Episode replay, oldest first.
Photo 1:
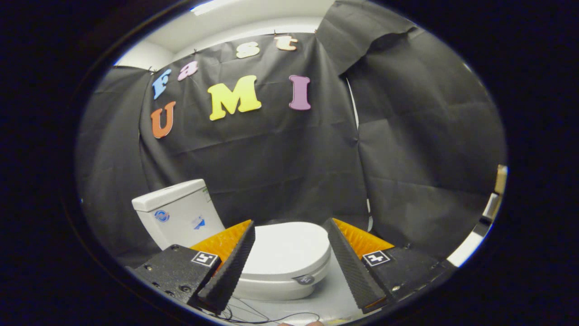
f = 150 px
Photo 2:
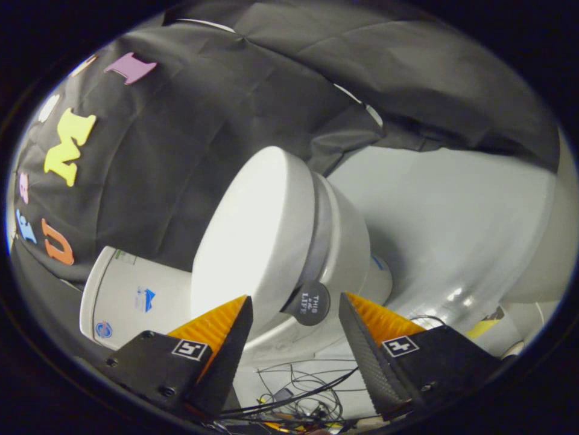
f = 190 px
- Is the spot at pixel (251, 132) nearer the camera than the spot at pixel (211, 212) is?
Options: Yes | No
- Yes
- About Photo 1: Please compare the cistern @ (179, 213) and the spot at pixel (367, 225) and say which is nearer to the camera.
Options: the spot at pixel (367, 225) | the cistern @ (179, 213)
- the cistern @ (179, 213)
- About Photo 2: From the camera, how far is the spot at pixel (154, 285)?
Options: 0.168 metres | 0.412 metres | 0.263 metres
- 0.412 metres
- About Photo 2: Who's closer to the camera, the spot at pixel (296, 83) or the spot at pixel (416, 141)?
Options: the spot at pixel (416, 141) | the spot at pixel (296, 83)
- the spot at pixel (416, 141)
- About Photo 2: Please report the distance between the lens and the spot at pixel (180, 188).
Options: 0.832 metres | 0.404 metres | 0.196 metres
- 0.832 metres
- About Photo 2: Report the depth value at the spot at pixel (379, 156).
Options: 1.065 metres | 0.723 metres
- 0.723 metres
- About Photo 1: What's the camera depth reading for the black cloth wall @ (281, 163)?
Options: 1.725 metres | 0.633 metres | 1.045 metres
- 1.045 metres
